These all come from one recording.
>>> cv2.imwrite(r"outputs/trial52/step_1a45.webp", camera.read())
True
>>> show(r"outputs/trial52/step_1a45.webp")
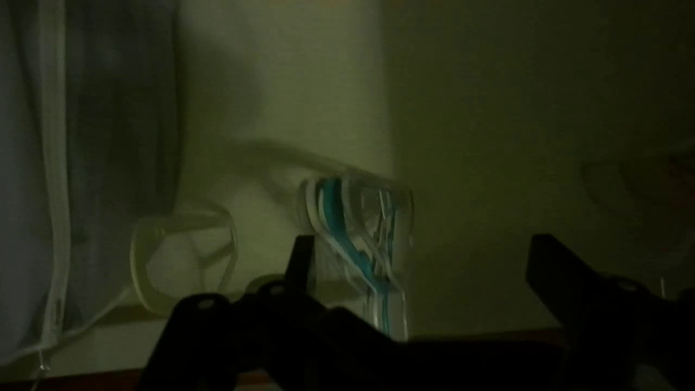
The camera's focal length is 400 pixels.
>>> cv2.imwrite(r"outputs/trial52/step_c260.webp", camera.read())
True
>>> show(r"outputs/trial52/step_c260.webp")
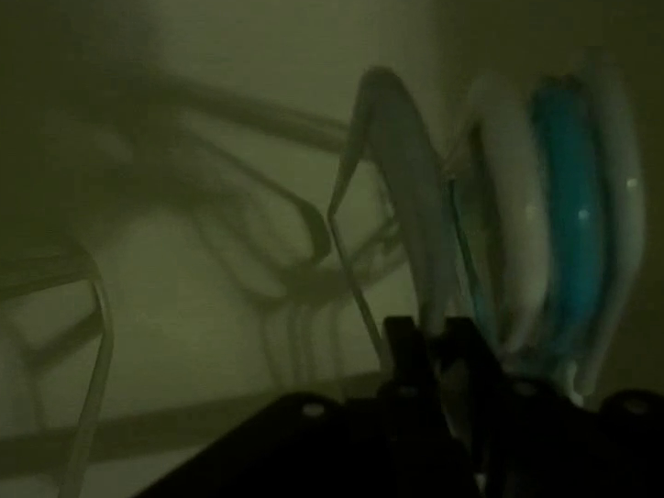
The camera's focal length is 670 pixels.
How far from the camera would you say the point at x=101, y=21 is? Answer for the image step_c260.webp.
Close to 531mm.
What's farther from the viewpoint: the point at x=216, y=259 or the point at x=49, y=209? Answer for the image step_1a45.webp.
It's the point at x=216, y=259.
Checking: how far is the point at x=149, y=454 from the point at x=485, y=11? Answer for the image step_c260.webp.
Around 462mm.
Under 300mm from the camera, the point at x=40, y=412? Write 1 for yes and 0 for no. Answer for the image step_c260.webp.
0
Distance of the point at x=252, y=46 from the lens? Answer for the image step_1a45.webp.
718mm, roughly.
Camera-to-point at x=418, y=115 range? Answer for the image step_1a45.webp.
It's roughly 703mm from the lens.
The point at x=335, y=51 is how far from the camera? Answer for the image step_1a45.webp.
711mm.
